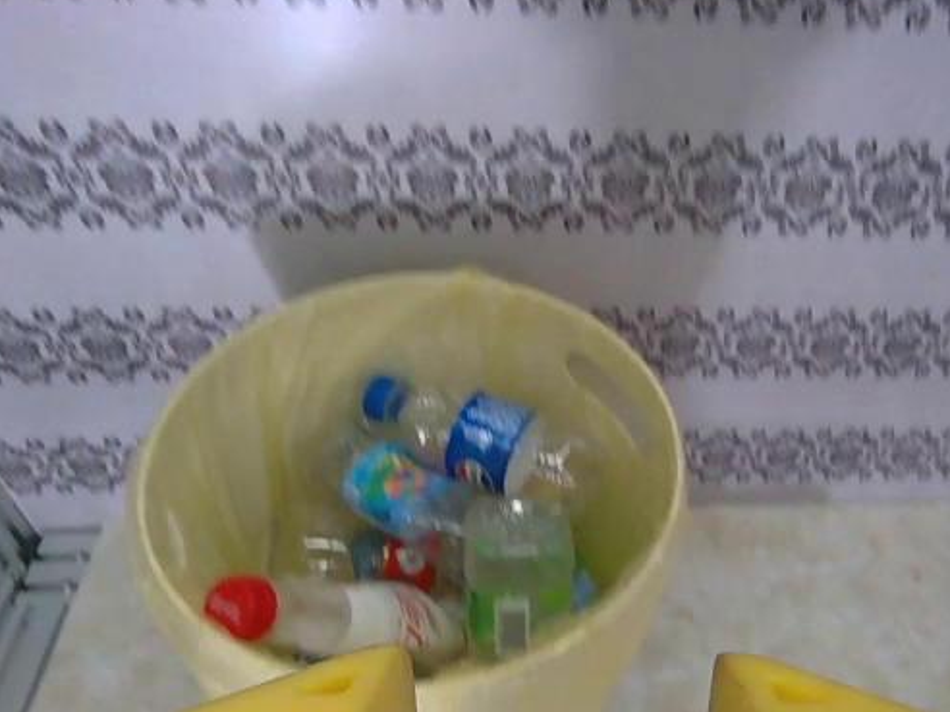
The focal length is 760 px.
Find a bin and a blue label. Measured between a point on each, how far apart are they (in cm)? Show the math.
Bin: at (215, 465), depth: about 41.9 cm
Blue label: at (489, 425), depth: about 45.8 cm
Difference across the image: about 15.0 cm
Depth difference = 45.8 - 41.9 = 3.9 cm
Straight-line distance = sqrt(difference across the image^2 + depth difference^2) = sqrt(15.0^2 + 3.9^2) = 15.5 cm
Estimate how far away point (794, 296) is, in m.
0.554
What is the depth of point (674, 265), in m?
0.526
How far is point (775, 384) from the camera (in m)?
0.621
